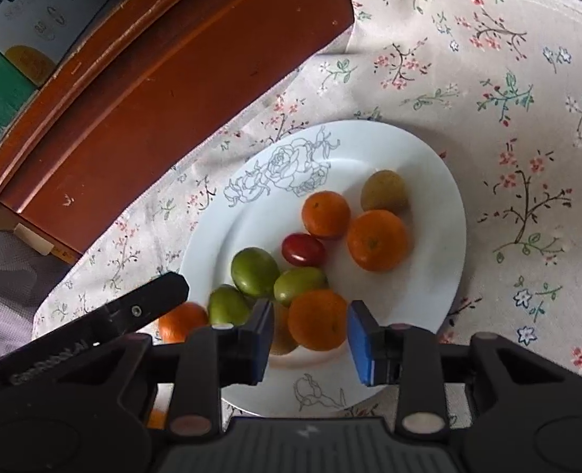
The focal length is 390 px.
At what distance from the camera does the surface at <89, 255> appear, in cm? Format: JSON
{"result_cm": 40.9}

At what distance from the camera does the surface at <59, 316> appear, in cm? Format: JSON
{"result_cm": 40.9}

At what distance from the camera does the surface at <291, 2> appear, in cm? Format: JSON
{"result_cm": 29.1}

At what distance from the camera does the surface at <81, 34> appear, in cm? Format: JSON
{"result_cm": 34.6}

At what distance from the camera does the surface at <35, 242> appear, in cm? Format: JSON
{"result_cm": 52.2}

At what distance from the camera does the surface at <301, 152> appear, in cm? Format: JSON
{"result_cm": 28.7}

